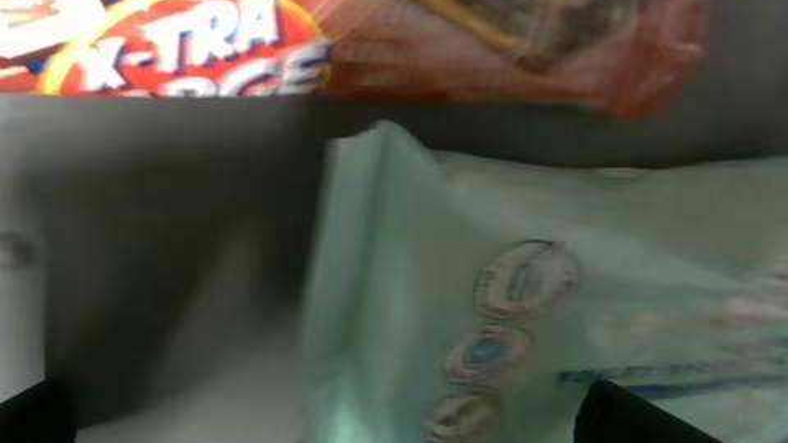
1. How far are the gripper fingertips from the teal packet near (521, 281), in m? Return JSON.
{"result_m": 0.044}
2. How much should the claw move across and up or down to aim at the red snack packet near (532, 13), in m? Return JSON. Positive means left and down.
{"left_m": -0.027, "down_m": -0.066}
